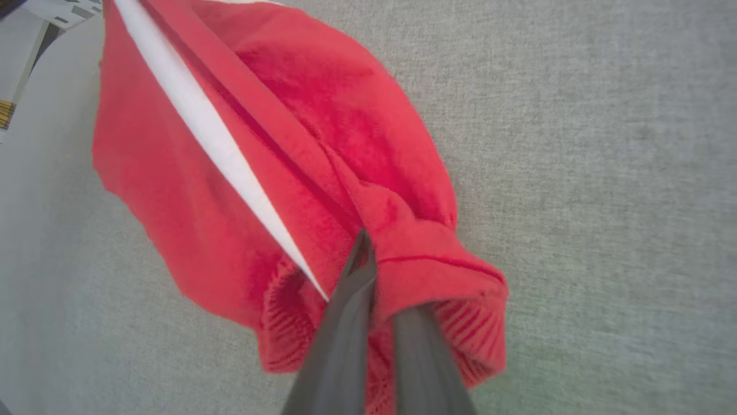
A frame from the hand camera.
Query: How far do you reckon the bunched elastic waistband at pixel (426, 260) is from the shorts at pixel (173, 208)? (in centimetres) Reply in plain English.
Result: About 14.5 centimeters, straight-line.
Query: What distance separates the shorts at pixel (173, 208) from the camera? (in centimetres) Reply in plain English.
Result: Approximately 15.6 centimeters.
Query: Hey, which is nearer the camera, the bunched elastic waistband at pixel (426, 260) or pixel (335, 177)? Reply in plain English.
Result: The bunched elastic waistband at pixel (426, 260), I think.
